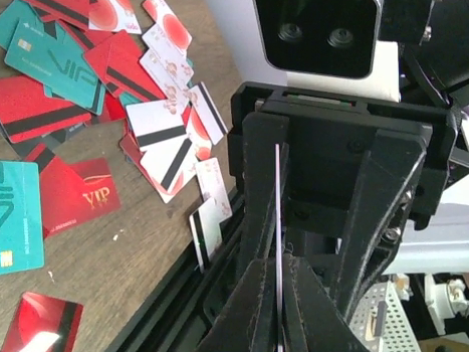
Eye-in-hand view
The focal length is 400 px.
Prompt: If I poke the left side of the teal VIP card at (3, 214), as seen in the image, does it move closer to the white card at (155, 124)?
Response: yes

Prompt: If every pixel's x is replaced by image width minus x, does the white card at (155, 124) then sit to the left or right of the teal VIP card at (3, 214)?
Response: left

